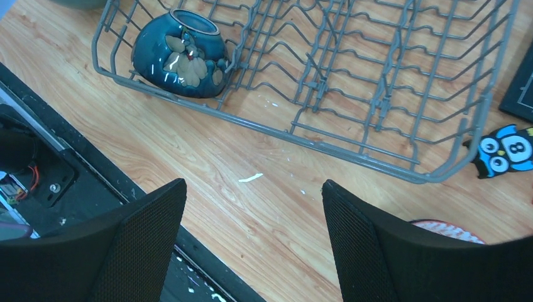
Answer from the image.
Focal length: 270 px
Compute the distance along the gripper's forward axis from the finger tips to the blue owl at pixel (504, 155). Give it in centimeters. Close to 11.2 centimeters.
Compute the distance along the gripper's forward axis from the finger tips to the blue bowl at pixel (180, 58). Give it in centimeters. Close to 18.4 centimeters.
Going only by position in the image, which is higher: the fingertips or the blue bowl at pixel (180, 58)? The blue bowl at pixel (180, 58) is higher in the image.
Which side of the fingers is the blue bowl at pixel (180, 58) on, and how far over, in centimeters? About 8.6 centimeters to the left.
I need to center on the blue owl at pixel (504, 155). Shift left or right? I'm going with right.
